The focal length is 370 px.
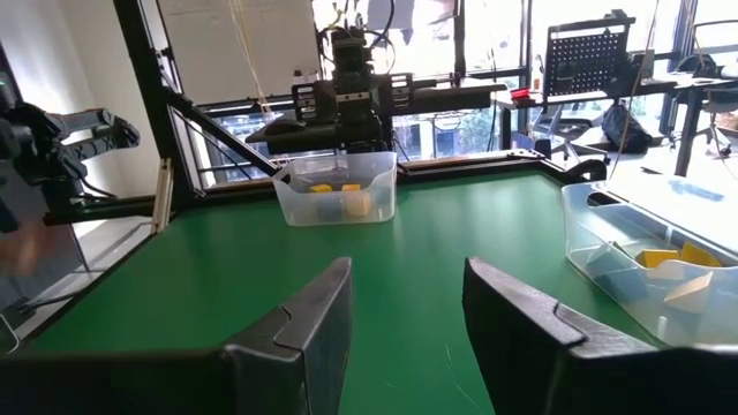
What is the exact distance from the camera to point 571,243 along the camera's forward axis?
1.430 ft

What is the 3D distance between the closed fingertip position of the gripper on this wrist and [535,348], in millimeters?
47

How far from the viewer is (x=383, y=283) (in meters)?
0.434

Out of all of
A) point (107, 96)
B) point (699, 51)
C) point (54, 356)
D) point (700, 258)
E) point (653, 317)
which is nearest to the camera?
point (54, 356)

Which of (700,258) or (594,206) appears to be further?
(594,206)

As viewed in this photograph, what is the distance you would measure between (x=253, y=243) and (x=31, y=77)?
2.557 metres

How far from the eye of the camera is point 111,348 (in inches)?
14.35

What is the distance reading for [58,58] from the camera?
2.404 m

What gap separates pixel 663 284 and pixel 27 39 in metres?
3.114

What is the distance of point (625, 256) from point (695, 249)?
11.3 cm

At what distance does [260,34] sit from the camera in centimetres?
279.2

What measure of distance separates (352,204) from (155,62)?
439 millimetres

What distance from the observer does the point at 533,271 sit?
42.7cm

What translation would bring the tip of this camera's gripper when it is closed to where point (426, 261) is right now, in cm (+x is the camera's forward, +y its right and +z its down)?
(36.1, 5.1, 4.4)

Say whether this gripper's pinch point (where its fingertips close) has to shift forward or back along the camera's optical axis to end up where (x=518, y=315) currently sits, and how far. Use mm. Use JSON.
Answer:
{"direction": "back", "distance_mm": 38}

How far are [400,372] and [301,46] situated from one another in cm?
290.1

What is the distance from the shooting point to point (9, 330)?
14.91 inches

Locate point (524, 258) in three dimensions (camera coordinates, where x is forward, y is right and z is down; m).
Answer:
(0.452, 0.178, 0.058)

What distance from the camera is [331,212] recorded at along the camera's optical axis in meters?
0.592

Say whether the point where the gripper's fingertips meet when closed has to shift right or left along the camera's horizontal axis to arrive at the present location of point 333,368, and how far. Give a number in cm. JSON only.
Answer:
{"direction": "left", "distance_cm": 2.0}

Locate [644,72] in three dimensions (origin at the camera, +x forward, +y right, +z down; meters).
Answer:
(2.409, 1.727, -0.895)

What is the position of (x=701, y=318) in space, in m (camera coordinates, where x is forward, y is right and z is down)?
(0.279, 0.243, 0.081)

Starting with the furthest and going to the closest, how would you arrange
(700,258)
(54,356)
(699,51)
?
1. (699,51)
2. (700,258)
3. (54,356)

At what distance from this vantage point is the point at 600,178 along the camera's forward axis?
26.14 inches

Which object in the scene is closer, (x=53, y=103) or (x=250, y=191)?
(x=250, y=191)

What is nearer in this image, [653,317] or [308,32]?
[653,317]

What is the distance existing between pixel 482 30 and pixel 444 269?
11.274 ft
